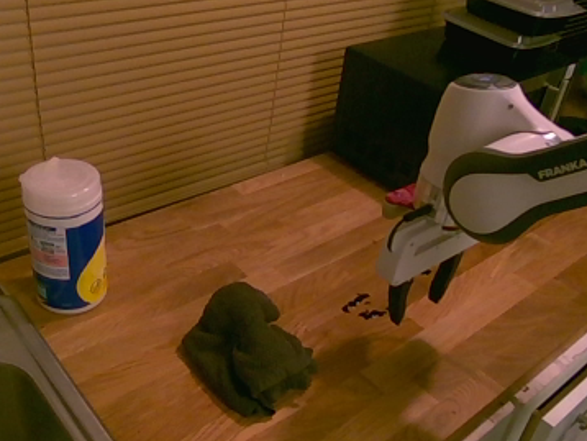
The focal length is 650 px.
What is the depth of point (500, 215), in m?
0.640
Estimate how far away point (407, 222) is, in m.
0.782
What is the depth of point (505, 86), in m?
0.718
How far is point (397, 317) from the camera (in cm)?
89.5
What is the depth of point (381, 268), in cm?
81.8
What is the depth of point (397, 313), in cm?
89.2
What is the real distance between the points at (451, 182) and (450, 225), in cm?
13.8
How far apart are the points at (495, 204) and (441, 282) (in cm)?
31.6
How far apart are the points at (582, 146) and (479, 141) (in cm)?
15.9
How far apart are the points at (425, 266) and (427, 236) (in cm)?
5.5
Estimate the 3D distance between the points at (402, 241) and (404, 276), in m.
0.054
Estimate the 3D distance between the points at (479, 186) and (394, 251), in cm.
17.5
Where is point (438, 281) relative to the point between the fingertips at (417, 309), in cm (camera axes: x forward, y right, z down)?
0.5, 3.2, -3.9
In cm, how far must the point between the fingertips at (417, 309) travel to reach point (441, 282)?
5.1
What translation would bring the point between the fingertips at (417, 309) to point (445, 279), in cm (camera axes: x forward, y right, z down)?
-0.6, 3.8, -4.3
